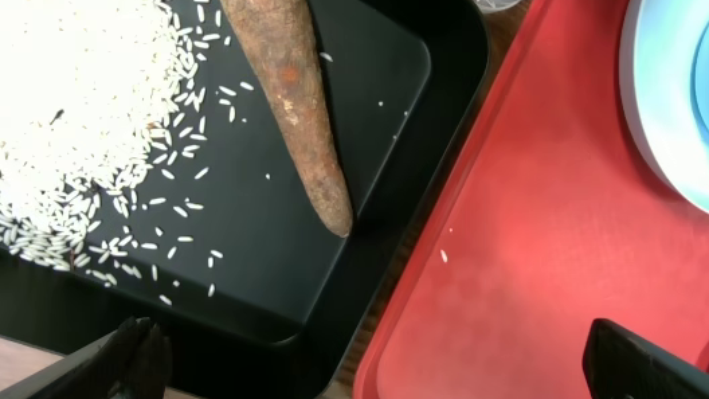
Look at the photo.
Input: Determine whether point (372, 262) or point (376, 345) is closer to the camera. Tell me briefly.
Output: Pretty sure it's point (372, 262).
Input: Determine whether point (134, 298) or point (298, 4) is closer to the camera. Tell me briefly.
Output: Pretty sure it's point (298, 4).
Input: Determine whether point (575, 62) or point (302, 167) is closer to the camera. Tell me briefly.
Output: Pretty sure it's point (302, 167).
Input: How far is point (258, 292) from where the picture was taken? Give it in centimeters. Tell me briefly.
Output: Roughly 20.9cm.
Input: how far between point (302, 167) and point (376, 345)
Give it in centimeters. Tell me briefly.
Output: Best guess: 10.0cm.
Input: If you measured straight from point (298, 4) to point (372, 262) with a ruler, what would you get? Give it in centimeters. Tell me briefly.
Output: Straight line: 10.9cm.
